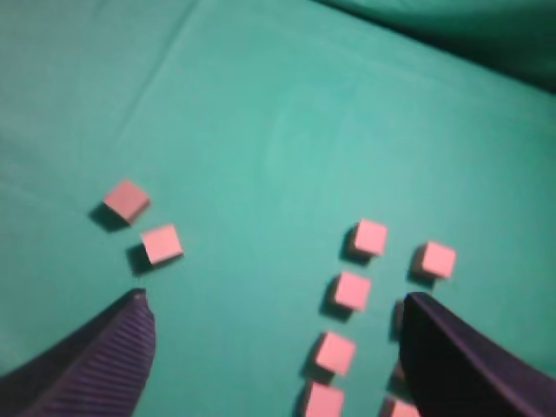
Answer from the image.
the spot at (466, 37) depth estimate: 54 cm
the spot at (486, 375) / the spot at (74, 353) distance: 8 cm
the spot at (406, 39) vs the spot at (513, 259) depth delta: 7 cm
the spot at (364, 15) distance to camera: 55 cm
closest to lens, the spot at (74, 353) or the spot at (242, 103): the spot at (74, 353)
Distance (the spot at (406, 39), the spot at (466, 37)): 8 cm
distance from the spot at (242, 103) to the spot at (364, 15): 21 cm
